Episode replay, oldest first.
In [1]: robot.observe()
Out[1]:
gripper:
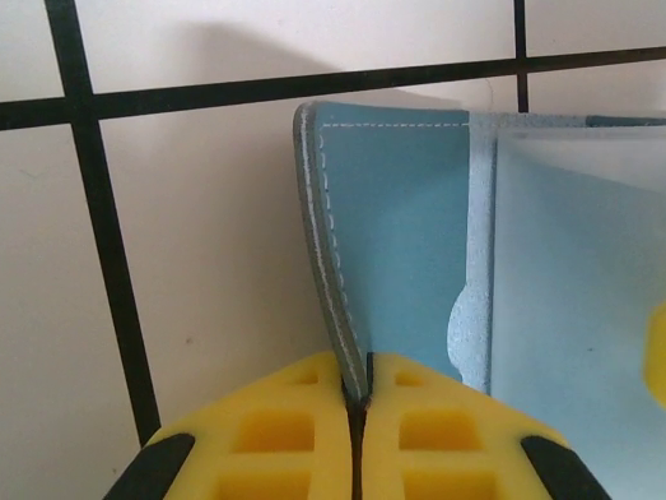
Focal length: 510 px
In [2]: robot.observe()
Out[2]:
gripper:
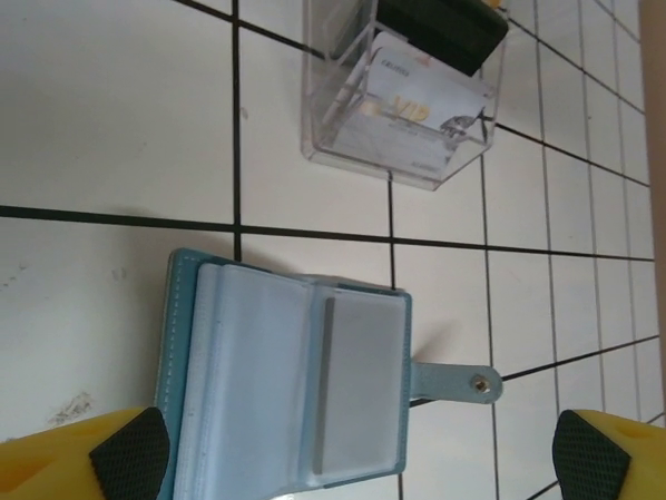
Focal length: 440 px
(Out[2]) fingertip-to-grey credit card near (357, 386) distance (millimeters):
136
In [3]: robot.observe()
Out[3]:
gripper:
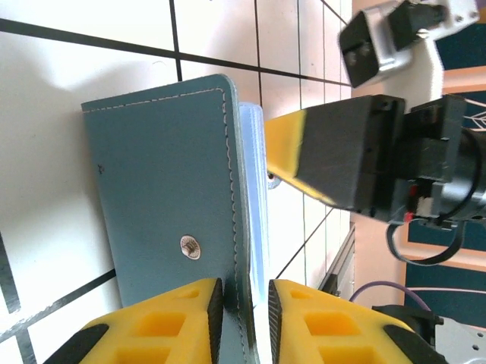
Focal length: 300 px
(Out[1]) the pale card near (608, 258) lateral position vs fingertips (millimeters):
right 55
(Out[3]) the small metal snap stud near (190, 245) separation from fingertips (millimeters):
25
